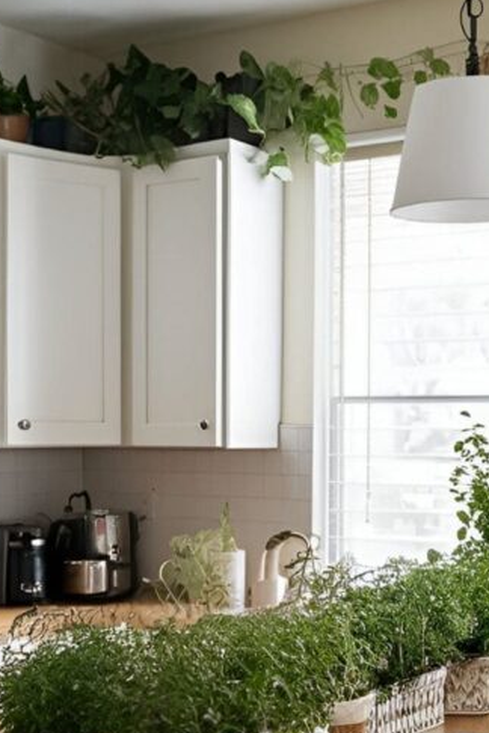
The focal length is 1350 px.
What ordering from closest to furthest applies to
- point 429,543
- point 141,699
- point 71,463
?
point 141,699, point 429,543, point 71,463

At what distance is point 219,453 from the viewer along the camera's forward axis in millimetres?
4561

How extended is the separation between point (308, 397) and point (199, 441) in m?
0.39

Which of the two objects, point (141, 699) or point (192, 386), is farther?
point (192, 386)

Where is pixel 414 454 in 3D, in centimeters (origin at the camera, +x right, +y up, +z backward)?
(53, -27, -418)

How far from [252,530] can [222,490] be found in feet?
0.59

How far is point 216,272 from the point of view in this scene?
13.9ft

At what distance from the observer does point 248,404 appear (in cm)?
429

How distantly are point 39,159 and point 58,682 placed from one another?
2768 millimetres

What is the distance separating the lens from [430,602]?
2.28m

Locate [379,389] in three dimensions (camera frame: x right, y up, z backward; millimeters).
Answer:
(429, -74, -4281)

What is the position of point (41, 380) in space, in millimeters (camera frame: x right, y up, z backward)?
(-629, -47, -4273)

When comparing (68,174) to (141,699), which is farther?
(68,174)

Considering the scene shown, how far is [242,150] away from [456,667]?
2256 millimetres

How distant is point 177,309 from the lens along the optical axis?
4323 mm

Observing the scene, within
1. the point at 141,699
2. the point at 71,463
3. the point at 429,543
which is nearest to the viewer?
the point at 141,699

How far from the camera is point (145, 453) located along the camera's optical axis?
4.73 meters

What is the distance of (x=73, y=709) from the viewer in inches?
69.0

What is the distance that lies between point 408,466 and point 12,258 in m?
1.37

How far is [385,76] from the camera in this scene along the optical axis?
13.5 ft

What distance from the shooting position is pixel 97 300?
175 inches

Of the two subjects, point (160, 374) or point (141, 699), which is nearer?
point (141, 699)

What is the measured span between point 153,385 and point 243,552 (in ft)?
2.01
